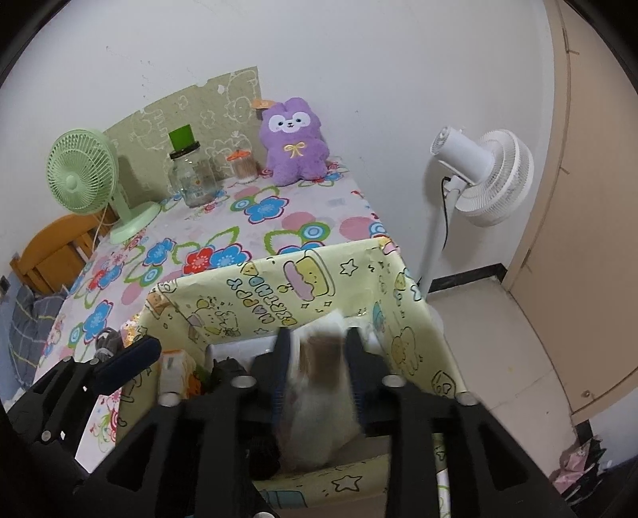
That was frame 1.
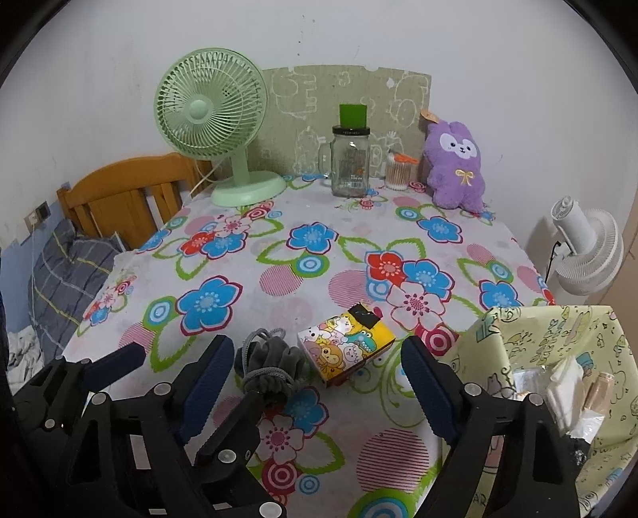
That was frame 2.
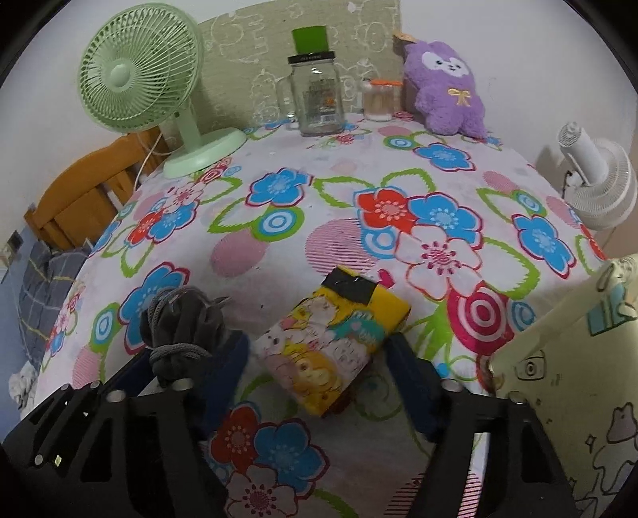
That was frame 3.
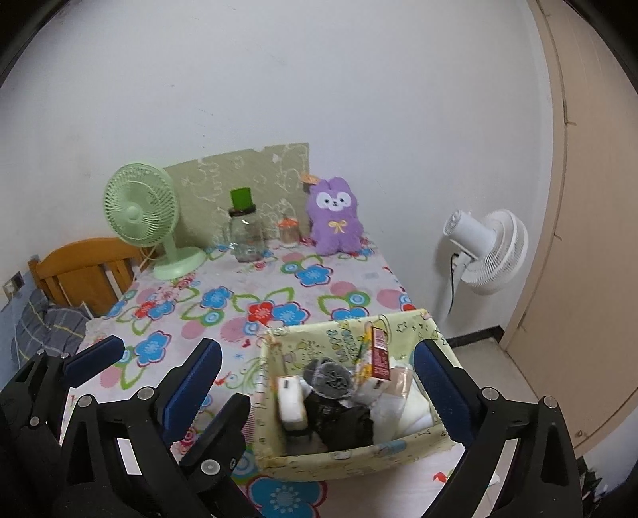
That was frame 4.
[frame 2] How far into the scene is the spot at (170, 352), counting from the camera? The camera sees the spot at (170, 352) at a depth of 21.8 cm.
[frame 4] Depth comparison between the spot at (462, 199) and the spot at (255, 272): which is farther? Looking at the spot at (462, 199) and the spot at (255, 272), the one further back is the spot at (462, 199).
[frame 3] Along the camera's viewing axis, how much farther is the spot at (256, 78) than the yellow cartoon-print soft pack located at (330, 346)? The camera's distance to the spot at (256, 78) is greater than its distance to the yellow cartoon-print soft pack located at (330, 346) by 25.6 cm.
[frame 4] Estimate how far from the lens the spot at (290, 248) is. The distance from the camera to the spot at (290, 248) is 68.0 cm.
